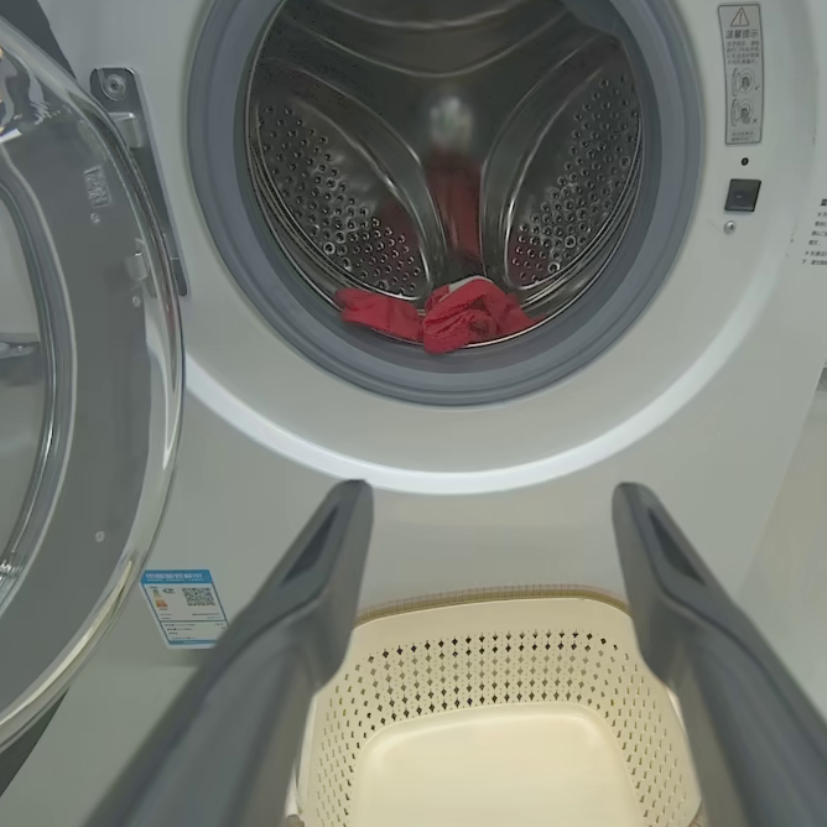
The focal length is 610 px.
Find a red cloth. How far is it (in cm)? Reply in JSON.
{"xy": [473, 313], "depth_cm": 49.8}
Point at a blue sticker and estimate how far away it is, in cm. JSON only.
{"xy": [182, 592], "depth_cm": 51.9}
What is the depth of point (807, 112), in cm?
35.8
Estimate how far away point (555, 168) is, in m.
0.683
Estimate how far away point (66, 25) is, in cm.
30.9
